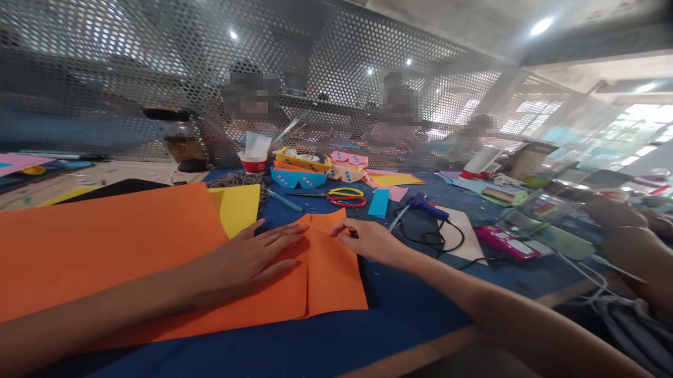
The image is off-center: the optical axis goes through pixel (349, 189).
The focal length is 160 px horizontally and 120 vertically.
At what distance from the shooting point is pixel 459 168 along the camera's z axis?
895mm

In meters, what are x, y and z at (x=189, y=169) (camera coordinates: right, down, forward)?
(-0.439, -0.074, 0.451)

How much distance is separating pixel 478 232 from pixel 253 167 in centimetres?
60.8

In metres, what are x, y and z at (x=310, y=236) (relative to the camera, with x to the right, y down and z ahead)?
(-0.071, 0.112, 0.299)

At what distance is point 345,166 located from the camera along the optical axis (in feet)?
1.71

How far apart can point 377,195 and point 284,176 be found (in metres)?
0.27

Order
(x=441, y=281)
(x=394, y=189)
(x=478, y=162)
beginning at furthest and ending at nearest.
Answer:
(x=478, y=162) > (x=394, y=189) > (x=441, y=281)

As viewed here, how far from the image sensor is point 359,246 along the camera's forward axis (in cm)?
24.9

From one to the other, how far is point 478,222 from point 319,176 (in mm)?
462

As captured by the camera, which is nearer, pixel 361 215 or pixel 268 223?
pixel 268 223

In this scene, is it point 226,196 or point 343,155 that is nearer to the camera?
point 226,196

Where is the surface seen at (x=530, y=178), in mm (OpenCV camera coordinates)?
(1029, -88, 935)

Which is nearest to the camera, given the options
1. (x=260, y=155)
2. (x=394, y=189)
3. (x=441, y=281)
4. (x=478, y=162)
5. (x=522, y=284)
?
(x=441, y=281)

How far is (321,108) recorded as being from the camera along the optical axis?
2055 millimetres

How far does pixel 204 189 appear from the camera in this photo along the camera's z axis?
321mm

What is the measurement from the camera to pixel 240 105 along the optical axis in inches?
35.43

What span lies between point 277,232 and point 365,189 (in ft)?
1.01

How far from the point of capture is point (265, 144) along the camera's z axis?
435 mm

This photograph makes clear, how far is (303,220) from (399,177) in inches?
17.37

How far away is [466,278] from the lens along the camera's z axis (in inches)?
8.00

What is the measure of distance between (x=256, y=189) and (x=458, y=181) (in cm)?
77.5

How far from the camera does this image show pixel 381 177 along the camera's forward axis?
60.9 centimetres

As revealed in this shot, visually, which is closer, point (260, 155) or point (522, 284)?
point (522, 284)
